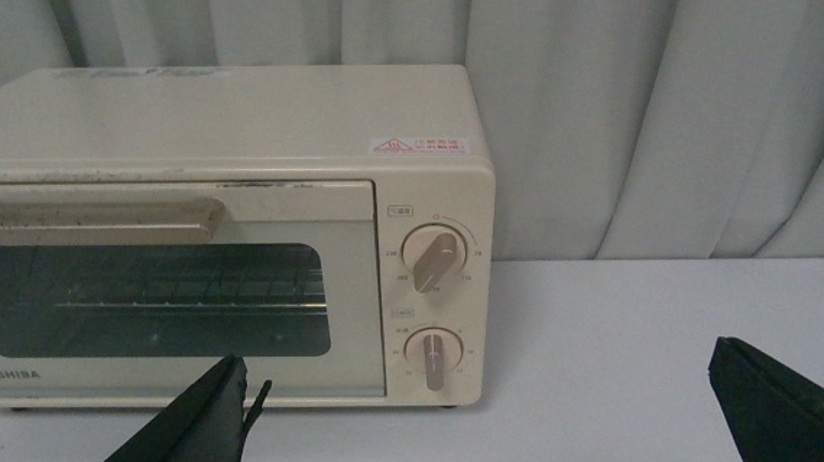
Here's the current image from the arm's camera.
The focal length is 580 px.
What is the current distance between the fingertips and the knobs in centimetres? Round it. 21 cm.
